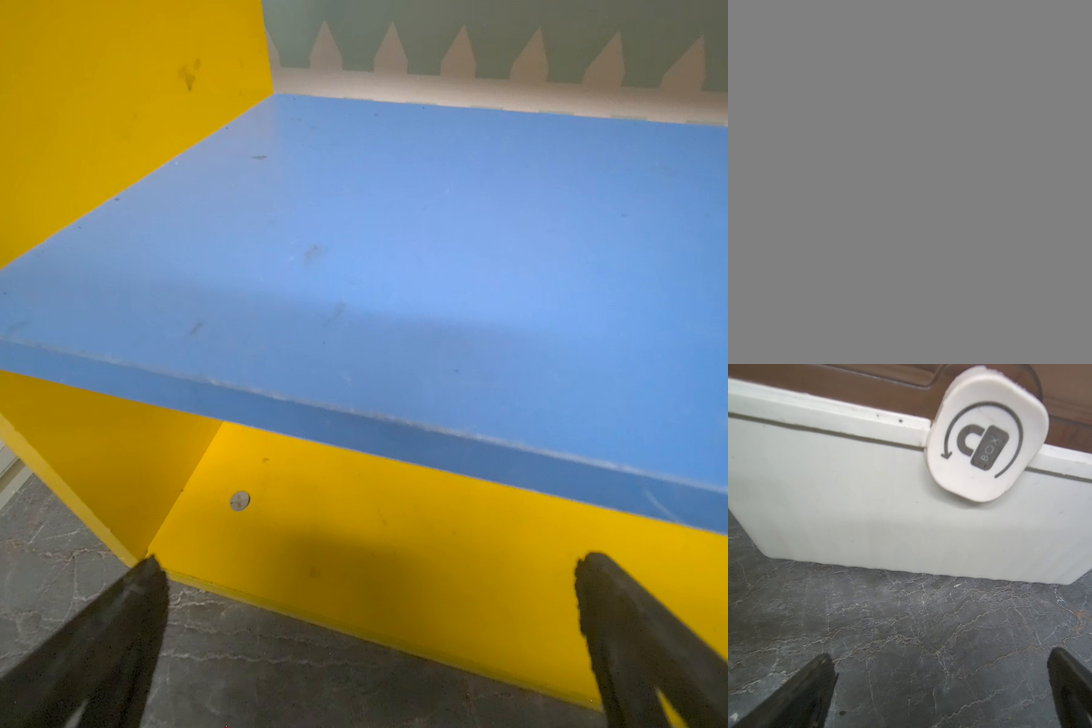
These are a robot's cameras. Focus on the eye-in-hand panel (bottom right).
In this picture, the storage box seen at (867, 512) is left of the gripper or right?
Left, judging by the image.
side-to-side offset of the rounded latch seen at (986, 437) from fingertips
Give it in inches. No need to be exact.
Should be 1 inch right.
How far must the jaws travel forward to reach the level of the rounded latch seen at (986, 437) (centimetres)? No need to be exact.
5 centimetres ahead.
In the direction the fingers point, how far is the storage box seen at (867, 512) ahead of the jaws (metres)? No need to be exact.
About 0.08 metres.
